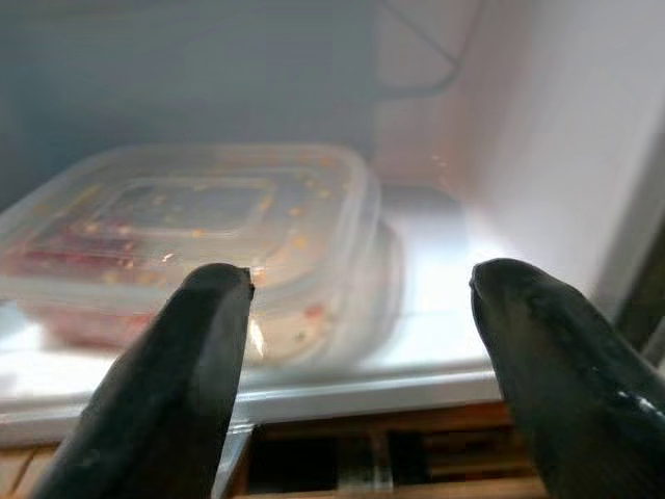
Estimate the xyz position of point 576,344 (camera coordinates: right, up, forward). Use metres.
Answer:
(0.038, -0.016, 0.064)

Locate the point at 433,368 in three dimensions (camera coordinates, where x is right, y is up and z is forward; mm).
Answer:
(48, -58, 193)

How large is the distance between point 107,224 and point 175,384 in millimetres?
229

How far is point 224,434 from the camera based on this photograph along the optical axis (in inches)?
3.04

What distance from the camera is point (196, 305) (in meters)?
0.073

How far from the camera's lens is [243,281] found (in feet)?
0.299

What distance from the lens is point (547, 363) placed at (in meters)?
0.068

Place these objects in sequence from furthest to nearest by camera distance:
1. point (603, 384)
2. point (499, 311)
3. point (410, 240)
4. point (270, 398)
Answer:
point (410, 240) → point (270, 398) → point (499, 311) → point (603, 384)

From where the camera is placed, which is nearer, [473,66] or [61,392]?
[61,392]

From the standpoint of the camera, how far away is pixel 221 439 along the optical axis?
7.5 cm

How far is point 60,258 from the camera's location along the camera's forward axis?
236mm

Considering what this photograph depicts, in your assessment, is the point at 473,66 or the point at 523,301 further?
the point at 473,66

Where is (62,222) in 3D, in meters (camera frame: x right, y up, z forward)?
(-0.158, 0.012, 0.245)

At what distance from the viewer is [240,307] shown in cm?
8.7

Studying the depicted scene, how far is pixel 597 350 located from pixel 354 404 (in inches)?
5.74

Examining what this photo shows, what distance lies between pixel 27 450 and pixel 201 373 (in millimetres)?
214

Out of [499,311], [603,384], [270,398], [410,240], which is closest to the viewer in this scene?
[603,384]

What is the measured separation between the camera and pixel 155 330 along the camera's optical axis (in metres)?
0.068

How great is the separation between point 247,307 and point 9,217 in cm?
24.0

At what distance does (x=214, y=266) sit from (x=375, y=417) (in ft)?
0.453

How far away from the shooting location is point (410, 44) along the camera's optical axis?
29.9 centimetres

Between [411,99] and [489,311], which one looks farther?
[411,99]
